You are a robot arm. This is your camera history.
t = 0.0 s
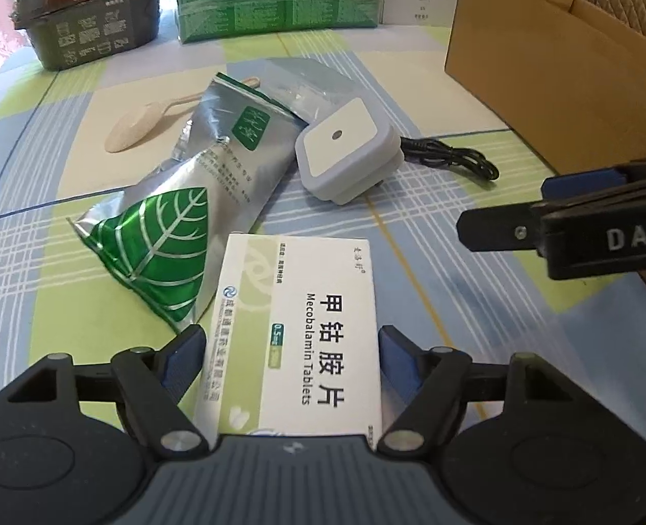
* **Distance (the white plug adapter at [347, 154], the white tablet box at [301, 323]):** 10.7 cm
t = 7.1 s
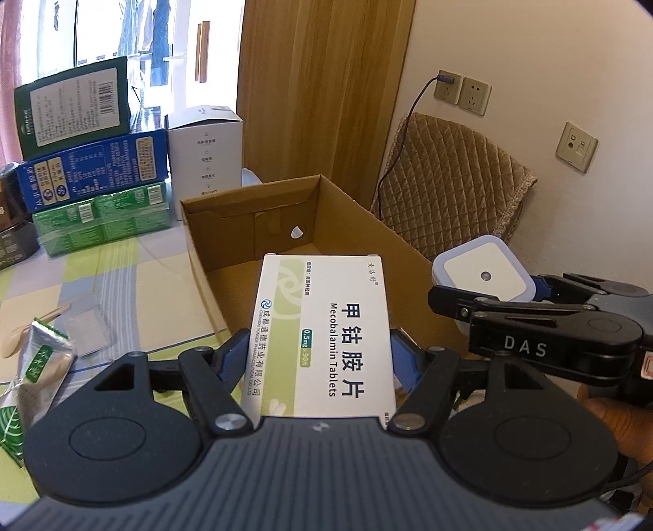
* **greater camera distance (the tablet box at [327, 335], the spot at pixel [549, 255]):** The spot at pixel [549, 255]
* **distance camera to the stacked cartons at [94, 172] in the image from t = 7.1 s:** 36.6 cm
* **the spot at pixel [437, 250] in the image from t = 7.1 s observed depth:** 75.0 cm
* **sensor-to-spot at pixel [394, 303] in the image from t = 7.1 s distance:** 37.1 cm
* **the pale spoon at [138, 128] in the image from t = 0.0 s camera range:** 25.5 cm
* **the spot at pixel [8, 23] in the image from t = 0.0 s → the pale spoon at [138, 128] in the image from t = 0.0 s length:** 131.7 cm
